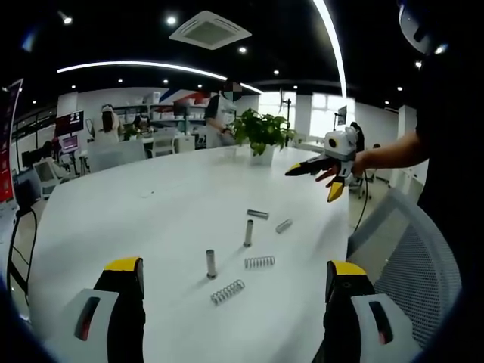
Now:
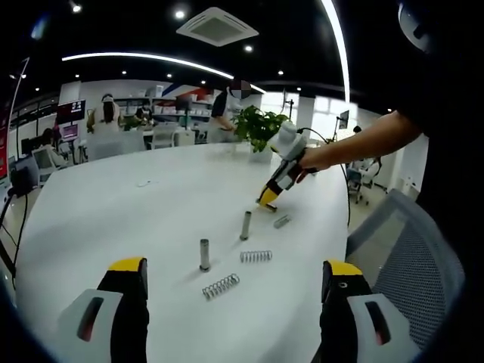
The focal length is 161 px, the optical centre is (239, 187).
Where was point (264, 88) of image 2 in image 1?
[260, 89]
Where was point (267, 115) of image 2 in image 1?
[265, 118]
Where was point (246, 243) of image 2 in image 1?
[249, 249]
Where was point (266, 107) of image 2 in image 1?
[264, 108]
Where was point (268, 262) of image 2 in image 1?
[272, 267]
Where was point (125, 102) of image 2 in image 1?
[123, 110]
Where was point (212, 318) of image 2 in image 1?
[220, 322]
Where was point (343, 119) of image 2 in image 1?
[341, 114]
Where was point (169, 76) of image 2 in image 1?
[165, 81]
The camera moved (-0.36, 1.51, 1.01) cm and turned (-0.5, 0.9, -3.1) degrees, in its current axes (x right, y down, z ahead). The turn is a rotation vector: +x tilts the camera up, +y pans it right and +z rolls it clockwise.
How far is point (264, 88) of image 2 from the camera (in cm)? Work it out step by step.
Match in image 1: (260, 89)
Lens distortion: too large to triangulate
Estimated depth ≈ 503.8 cm
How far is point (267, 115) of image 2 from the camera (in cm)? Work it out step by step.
Match in image 1: (265, 118)
Lens distortion: too large to triangulate
Estimated depth ≈ 84.7 cm
